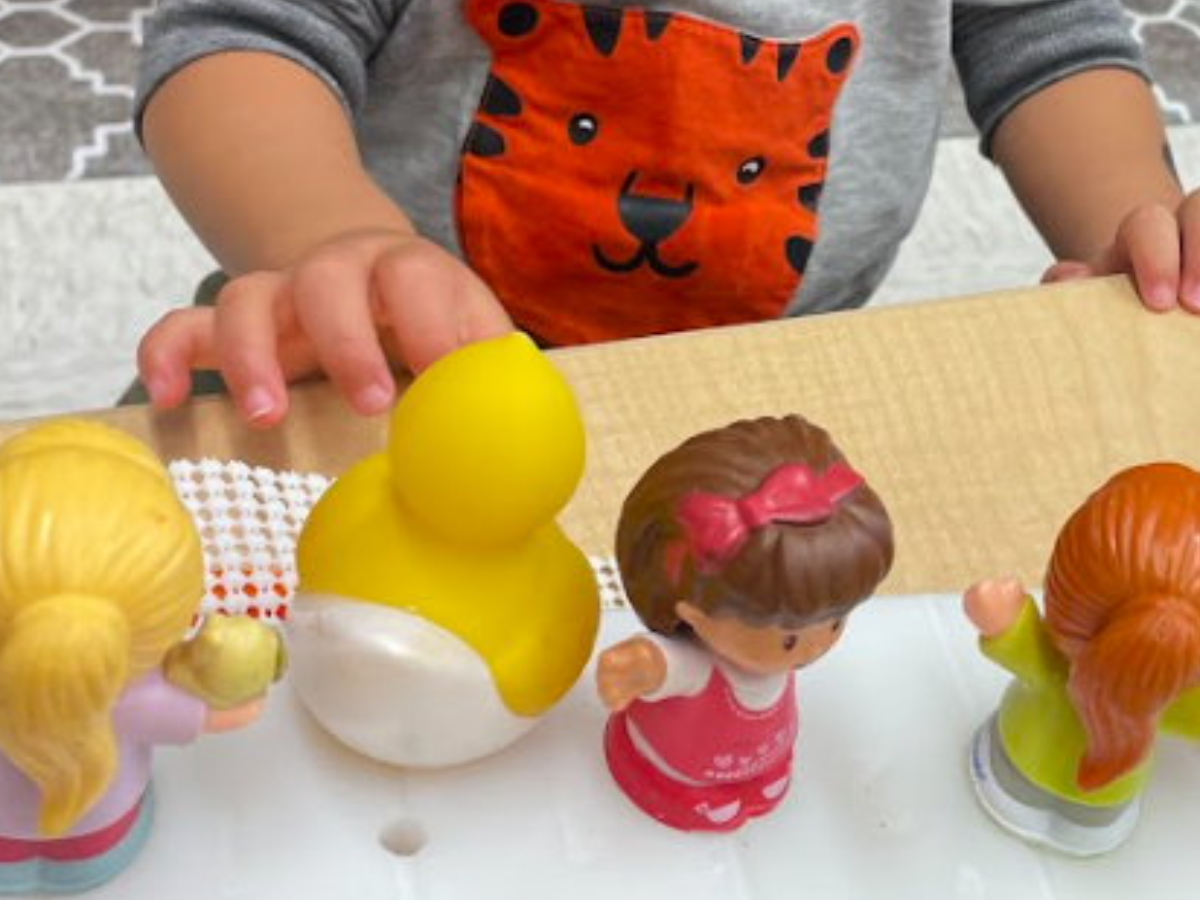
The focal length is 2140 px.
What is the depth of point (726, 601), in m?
0.407
